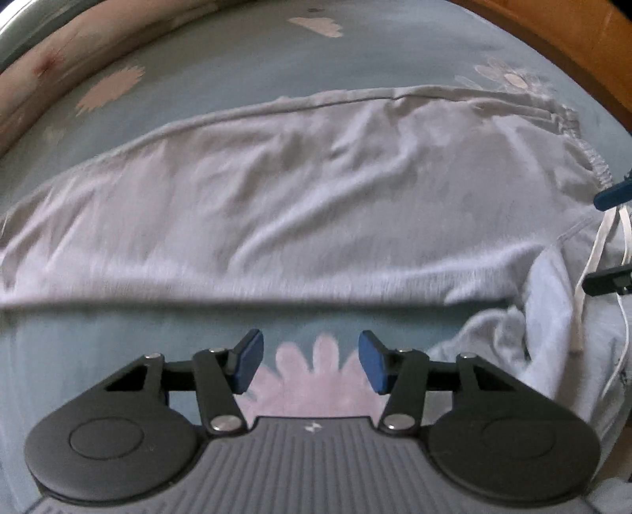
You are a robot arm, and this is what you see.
Question: Measure the bed located at x=257, y=91 to the spot at x=74, y=352, straight line. Tell me briefly.
Answer: About 33.9cm, straight-line.

Question: Need the closer of the grey trousers located at x=316, y=206 and the bed located at x=257, y=91 to the camera. Tell me briefly.
Answer: The grey trousers is in front.

Question: Could you tell me how far apart the spot at x=407, y=32 and the grey trousers located at x=316, y=206 really are? Tell me briefly.
Answer: About 41.6cm, straight-line.

Question: Less than 10cm between the lens and the spot at x=86, y=287? Answer yes or no.
Answer: no

Question: Which has the larger depth value, the spot at x=254, y=303 or the spot at x=407, y=32? Tell me briefly.
Answer: The spot at x=407, y=32 is further away.

Question: Between the spot at x=467, y=407 and the spot at x=421, y=314, which is nearer the lens? Tell me briefly.
Answer: The nearer one is the spot at x=467, y=407.

Question: Measure the straight-line distance from the spot at x=522, y=240 to the spot at x=421, y=314. Tell me briefly.
Answer: I'd say 11.9cm.

